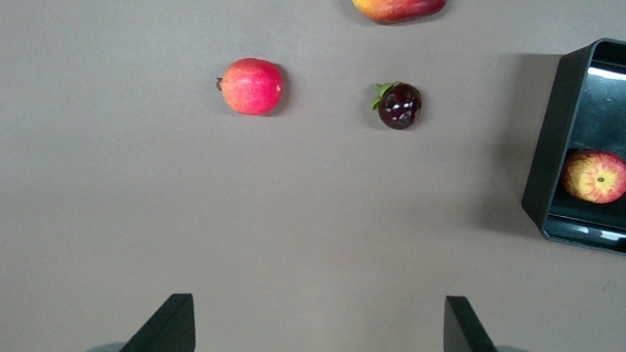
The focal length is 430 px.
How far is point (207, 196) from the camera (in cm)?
64.0
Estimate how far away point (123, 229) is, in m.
0.658
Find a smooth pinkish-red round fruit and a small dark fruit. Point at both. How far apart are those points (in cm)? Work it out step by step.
Smooth pinkish-red round fruit: pixel (250, 86), depth: about 54.7 cm
Small dark fruit: pixel (397, 103), depth: about 54.8 cm
Gap across the image: about 19.0 cm
Depth gap = 54.8 - 54.7 = 0.1 cm
Total distance = sqrt(gap across the image^2 + depth gap^2) = sqrt(19.0^2 + 0.1^2) = 19.0 cm
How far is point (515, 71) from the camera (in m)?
0.581
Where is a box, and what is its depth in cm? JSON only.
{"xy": [616, 103], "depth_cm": 57.9}
